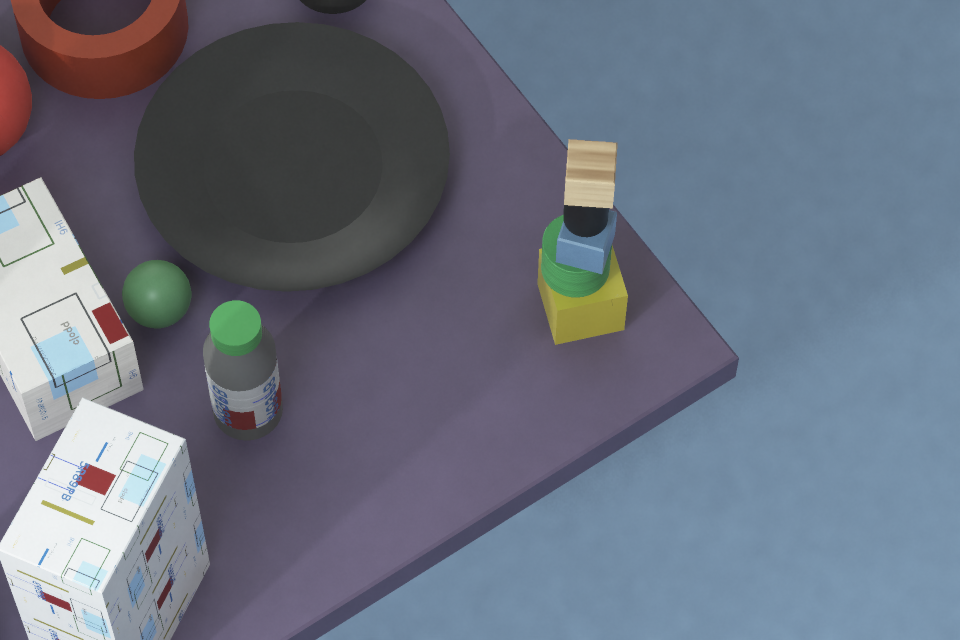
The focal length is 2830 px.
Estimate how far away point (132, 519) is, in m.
1.519
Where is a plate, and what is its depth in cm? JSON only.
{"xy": [291, 156], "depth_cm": 182.7}
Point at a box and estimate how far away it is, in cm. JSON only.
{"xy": [55, 318], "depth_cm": 169.9}
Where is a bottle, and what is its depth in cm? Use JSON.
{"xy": [242, 372], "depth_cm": 166.1}
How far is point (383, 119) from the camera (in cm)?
183.7
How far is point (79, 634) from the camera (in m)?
1.577
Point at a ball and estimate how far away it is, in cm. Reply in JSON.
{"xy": [156, 294], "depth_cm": 173.7}
